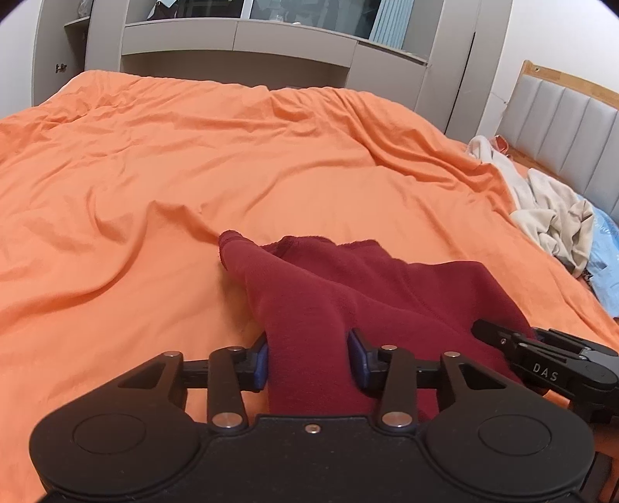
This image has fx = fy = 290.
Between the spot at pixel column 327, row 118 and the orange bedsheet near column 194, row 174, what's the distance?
about 0.442 m
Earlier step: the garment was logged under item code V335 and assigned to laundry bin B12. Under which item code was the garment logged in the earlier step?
V335
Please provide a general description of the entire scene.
A black gripper is positioned over a bed covered with a rumpled orange sheet, and a dark red piece of clothing is bunched up between its fingers. A padded headboard and some crumpled light-coloured fabric are on the right. Grey cabinets stand in the background.
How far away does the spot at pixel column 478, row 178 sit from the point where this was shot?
about 0.691 m
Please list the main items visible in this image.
Bed, orange sheet, dark red garment, headboard, cabinets, gripper
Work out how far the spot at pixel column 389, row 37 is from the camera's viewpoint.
about 1.544 m
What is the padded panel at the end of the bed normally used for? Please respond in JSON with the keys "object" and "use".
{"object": "headboard", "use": "supporting the back or head of a person sitting up in bed"}
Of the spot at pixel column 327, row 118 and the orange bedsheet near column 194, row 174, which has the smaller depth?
the orange bedsheet near column 194, row 174
